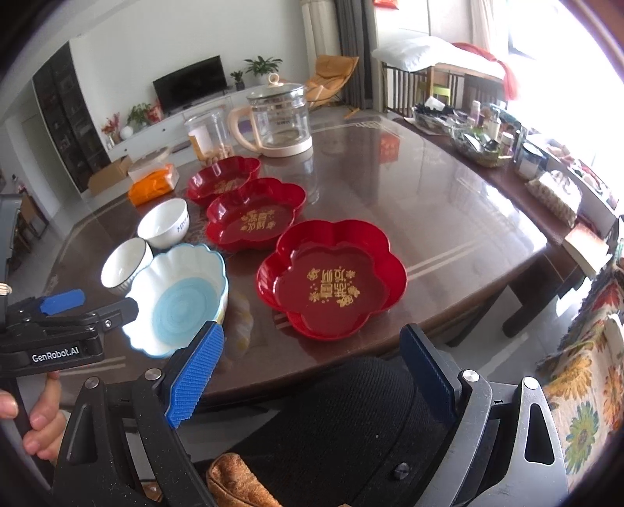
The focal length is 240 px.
Input: Work out how far the spot at pixel (x=210, y=333) is from the camera's viewpoint. Answer in centimeters. Round it. Digits only.
Output: 10
Input: Work out how far the blue bowl at (x=179, y=300) is from the camera's viewpoint. Answer in centimeters. Round it. Digits only.
Output: 32
Input: Work out how far the spot at pixel (x=128, y=114) is from the camera's viewpoint. Answer in centimeters. Round it. Digits only.
Output: 197
Input: Work out how far the black-clad knee at (x=351, y=421) is from the camera's viewpoint. Answer in centimeters. Round it. Digits only.
Output: 17
